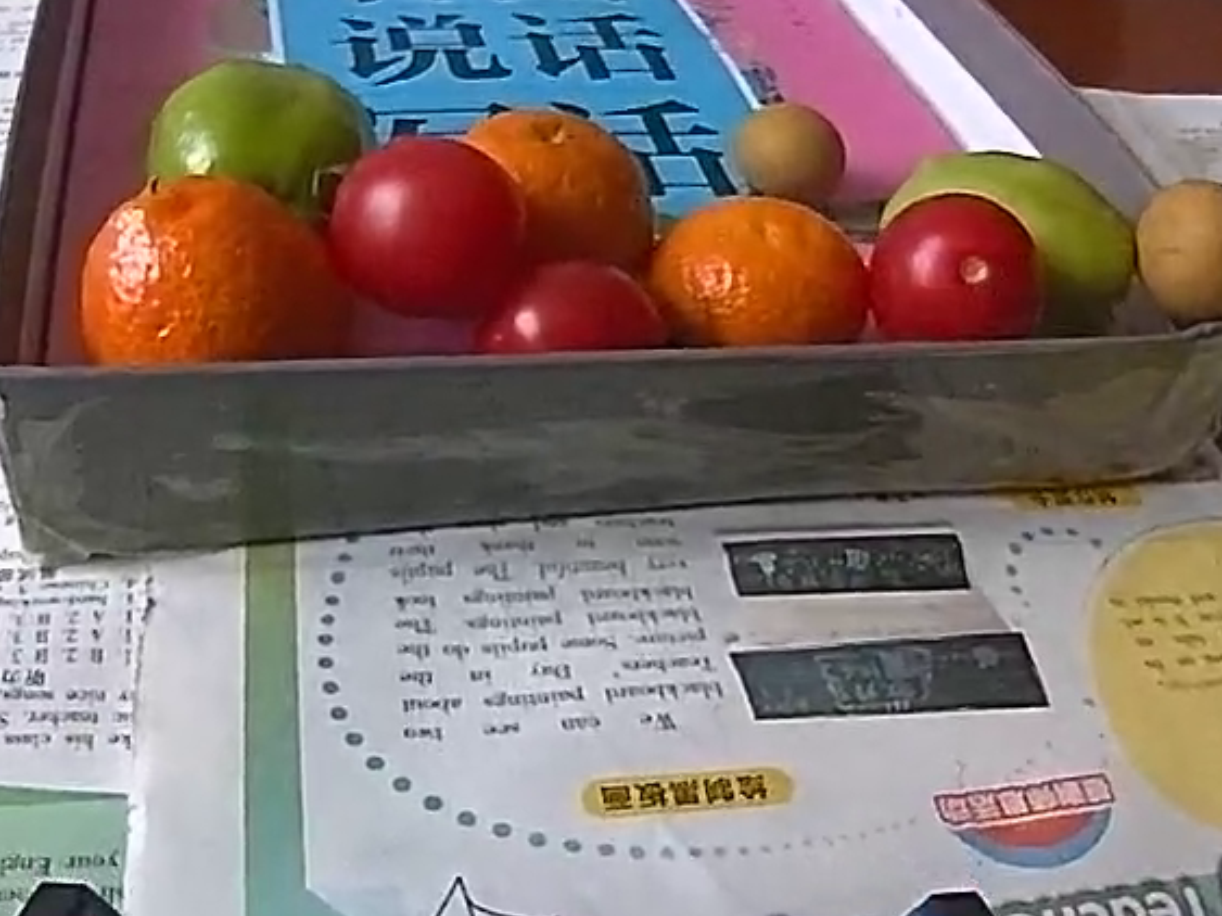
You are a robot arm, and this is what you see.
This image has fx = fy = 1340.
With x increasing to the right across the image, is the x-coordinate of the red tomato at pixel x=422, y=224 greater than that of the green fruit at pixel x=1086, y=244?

no

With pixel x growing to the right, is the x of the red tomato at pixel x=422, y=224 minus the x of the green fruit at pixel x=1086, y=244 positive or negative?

negative

